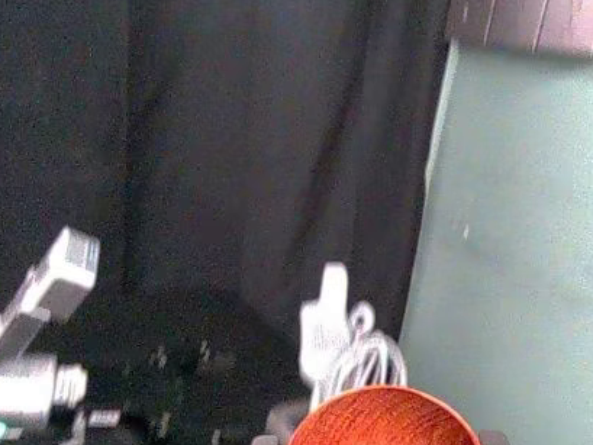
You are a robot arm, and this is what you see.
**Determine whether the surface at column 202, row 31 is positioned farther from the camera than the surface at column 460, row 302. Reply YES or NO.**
NO

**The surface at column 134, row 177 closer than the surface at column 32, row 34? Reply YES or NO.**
NO

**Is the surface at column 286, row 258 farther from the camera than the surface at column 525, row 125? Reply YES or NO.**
YES

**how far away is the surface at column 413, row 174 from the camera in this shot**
Its depth is about 970 millimeters.

